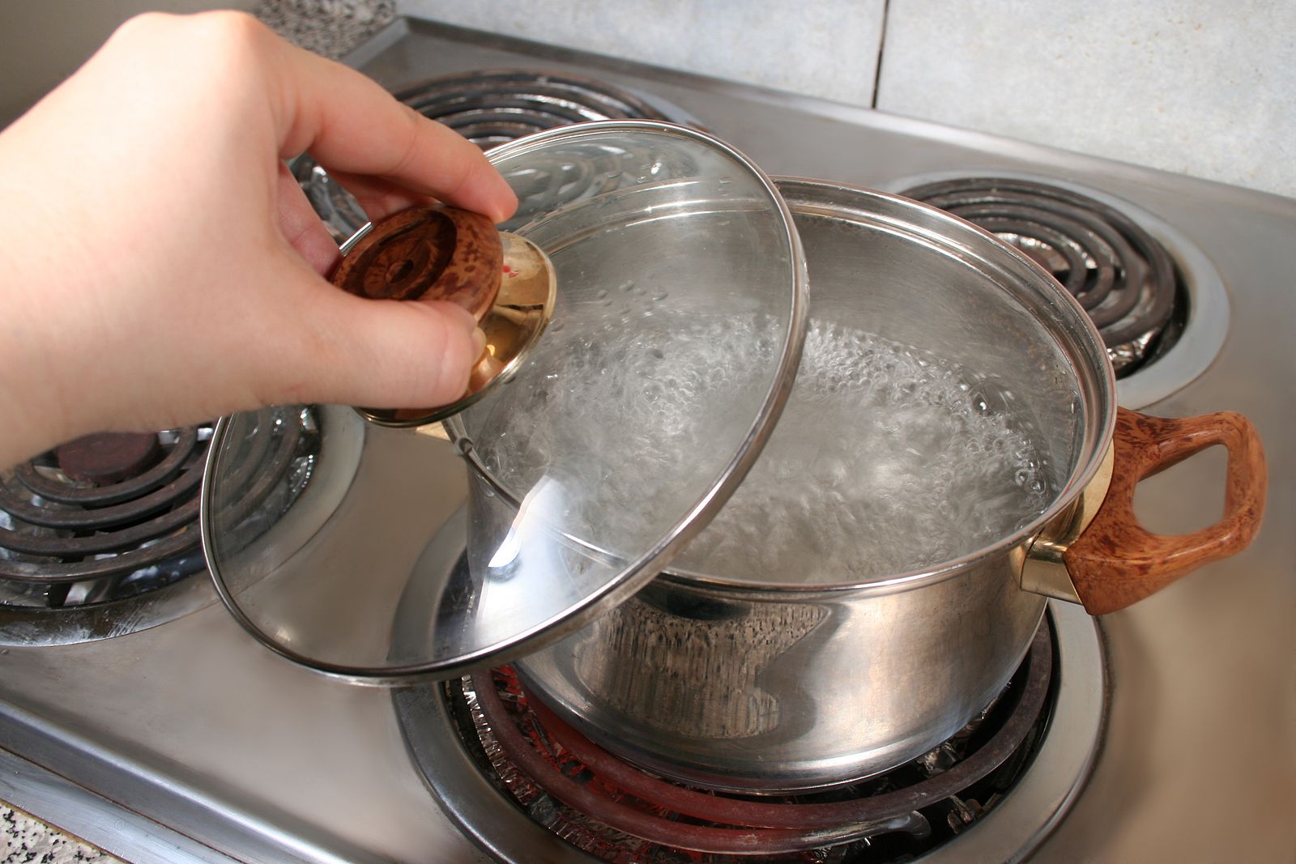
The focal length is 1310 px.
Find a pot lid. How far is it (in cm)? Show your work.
Location: (535, 438)
Endpoints: (280, 650), (783, 205)
Size in the image = √((783 − 280)² + (650 − 205)²) = 672 px
Physical size ≈ 18.9 cm
Distance from the camera = focal length × physical size ÷ size in the image = 1310 × 18.9 ÷ 672 = 36.8 cm
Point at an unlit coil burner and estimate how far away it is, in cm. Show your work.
Location: (502, 123)
Endpoints: (296, 177), (677, 108)
Size in the image = √((677 − 296)² + (177 − 108)²) = 387 px
Physical size ≈ 18.8 cm
Distance from the camera = focal length × physical size ÷ size in the image = 1310 × 18.8 ÷ 387 = 63.6 cm
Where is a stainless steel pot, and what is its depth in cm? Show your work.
Location: (892, 627)
Endpoints: (633, 757), (1106, 362)
Size in the image = √((1106 − 633)² + (757 − 362)²) = 616 px
Physical size ≈ 16.9 cm
Distance from the camera = focal length × physical size ÷ size in the image = 1310 × 16.9 ÷ 616 = 35.9 cm
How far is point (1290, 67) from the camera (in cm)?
53.8
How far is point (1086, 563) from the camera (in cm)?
34.1
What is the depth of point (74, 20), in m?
0.560
